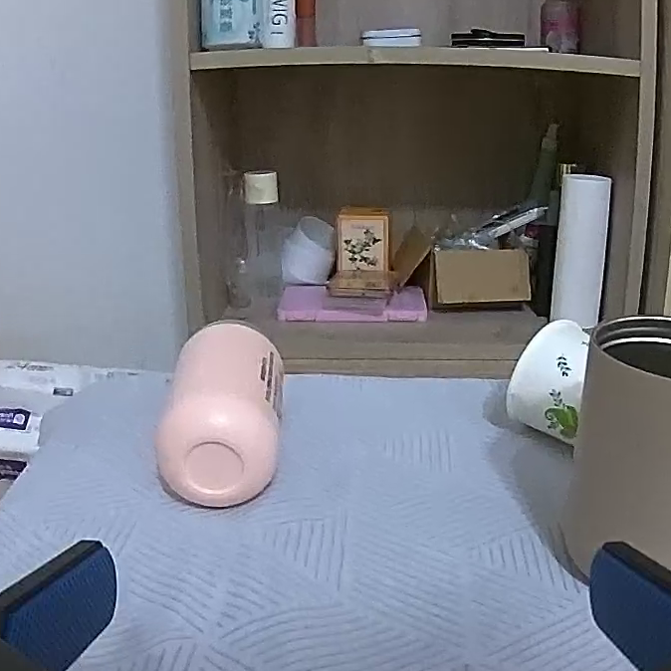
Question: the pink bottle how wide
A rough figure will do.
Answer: about 5 centimetres

